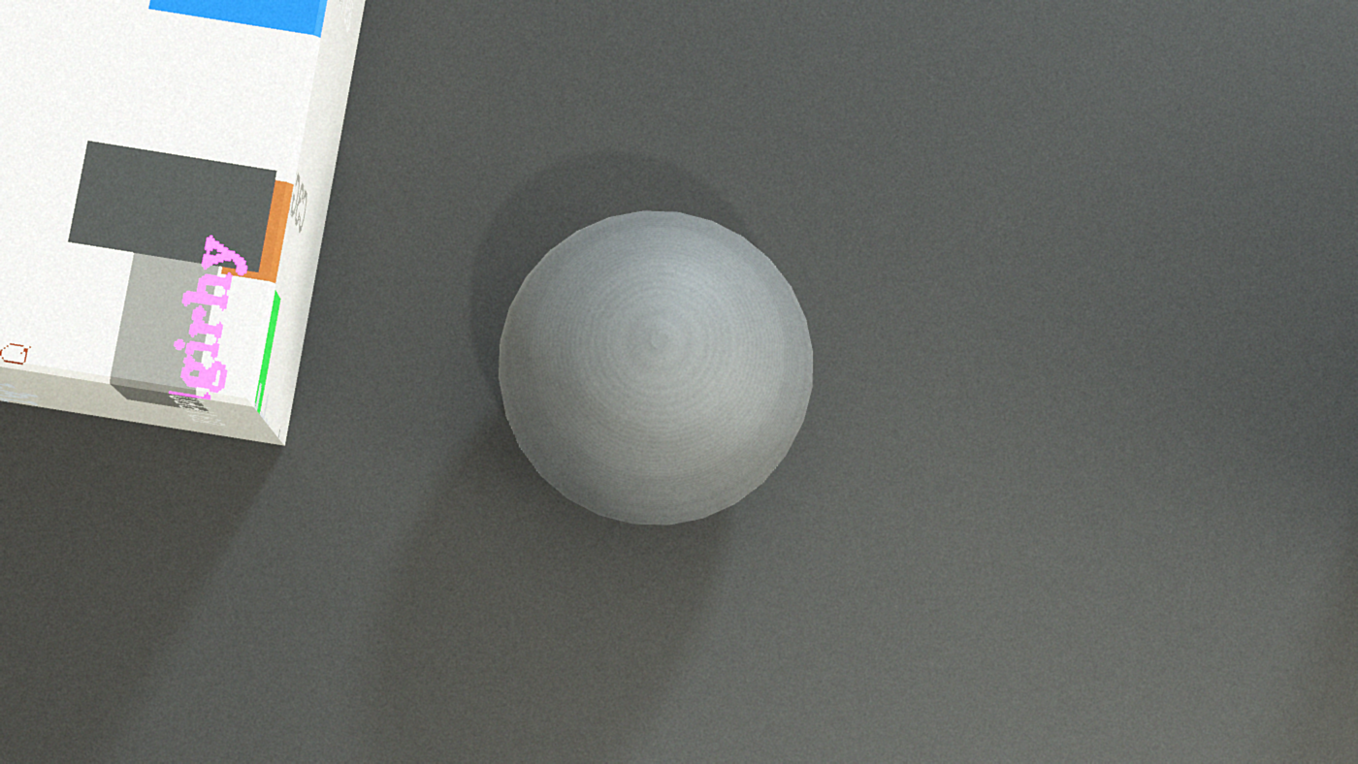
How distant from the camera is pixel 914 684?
1.184 feet

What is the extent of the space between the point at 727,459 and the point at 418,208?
0.064 m

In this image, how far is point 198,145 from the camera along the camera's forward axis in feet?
1.090

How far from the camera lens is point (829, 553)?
0.363 m

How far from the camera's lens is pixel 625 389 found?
0.327m

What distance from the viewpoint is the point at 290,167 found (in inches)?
13.08

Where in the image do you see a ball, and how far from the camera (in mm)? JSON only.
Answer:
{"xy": [655, 367], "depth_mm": 326}

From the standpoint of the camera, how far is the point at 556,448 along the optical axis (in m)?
0.334

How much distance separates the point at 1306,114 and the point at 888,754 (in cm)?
10.5

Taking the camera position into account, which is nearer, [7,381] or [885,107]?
[7,381]

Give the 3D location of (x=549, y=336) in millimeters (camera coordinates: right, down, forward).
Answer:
(-16, -5, 331)

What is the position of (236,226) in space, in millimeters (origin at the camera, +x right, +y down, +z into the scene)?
(-54, -19, 331)

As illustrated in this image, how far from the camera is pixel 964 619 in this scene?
363 mm

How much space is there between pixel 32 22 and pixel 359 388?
6.5 centimetres

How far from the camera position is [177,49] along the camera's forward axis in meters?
0.334

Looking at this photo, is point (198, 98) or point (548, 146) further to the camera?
point (548, 146)

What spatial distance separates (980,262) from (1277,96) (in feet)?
0.156
